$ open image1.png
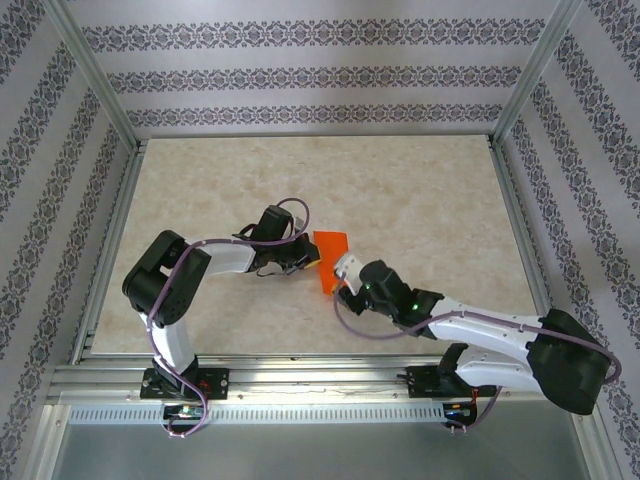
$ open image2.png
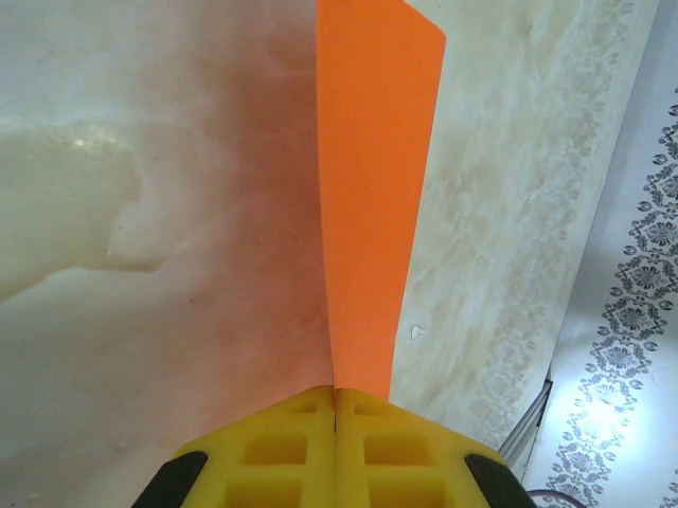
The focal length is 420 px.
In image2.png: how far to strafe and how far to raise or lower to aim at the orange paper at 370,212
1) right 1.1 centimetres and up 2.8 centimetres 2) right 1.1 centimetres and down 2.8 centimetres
1

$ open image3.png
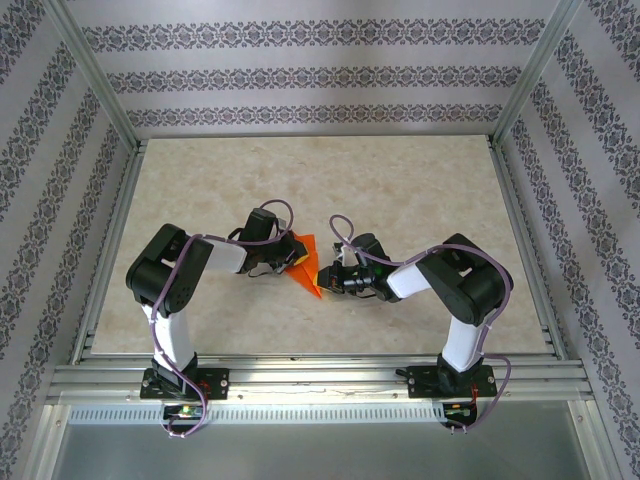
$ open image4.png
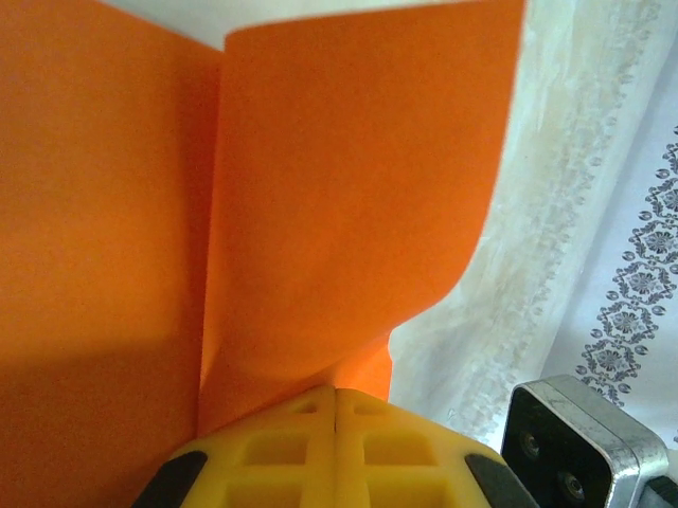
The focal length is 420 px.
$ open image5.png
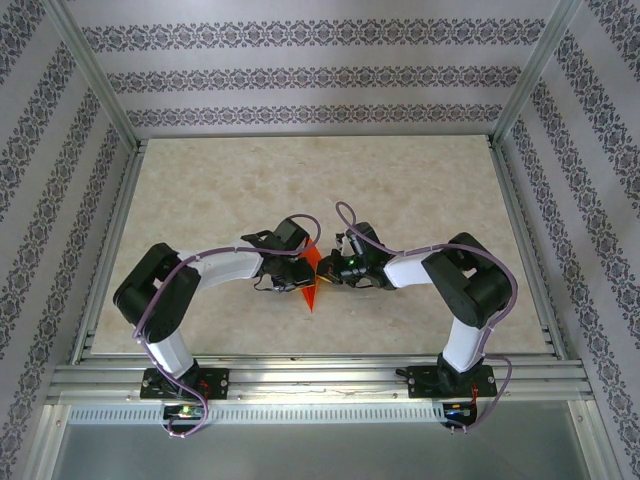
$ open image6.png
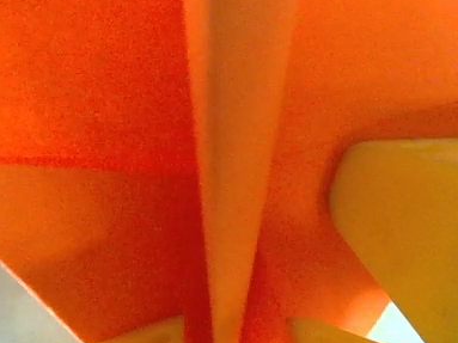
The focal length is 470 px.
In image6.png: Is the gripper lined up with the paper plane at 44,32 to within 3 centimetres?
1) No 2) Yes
1

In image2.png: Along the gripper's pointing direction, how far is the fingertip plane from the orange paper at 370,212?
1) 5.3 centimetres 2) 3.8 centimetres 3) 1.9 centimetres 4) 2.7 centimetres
1

